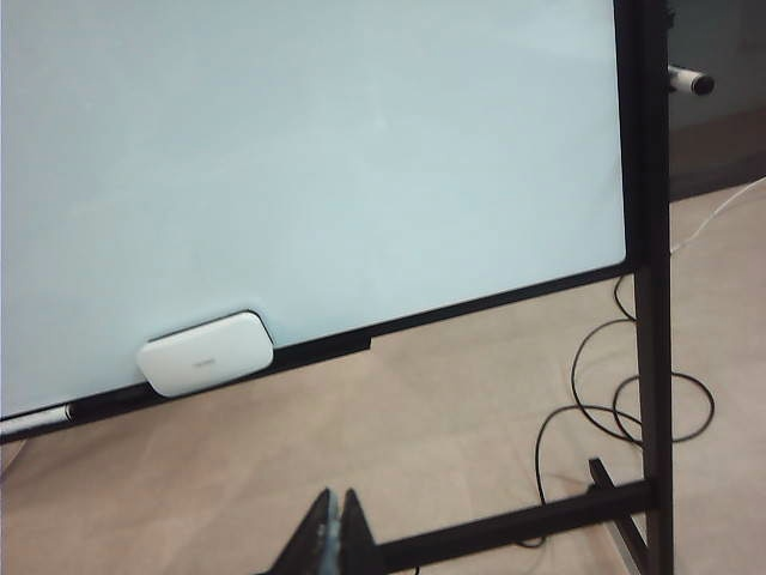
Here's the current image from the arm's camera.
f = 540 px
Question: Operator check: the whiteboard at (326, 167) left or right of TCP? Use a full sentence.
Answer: Relative to the gripper, the whiteboard is on the left.

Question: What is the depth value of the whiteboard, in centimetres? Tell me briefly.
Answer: The whiteboard lies at roughly 49.1 cm from the camera.

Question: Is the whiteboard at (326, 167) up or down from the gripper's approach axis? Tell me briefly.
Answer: The gripper should go down.

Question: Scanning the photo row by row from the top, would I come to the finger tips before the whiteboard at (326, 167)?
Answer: No.

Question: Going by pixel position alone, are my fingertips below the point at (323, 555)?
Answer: No.

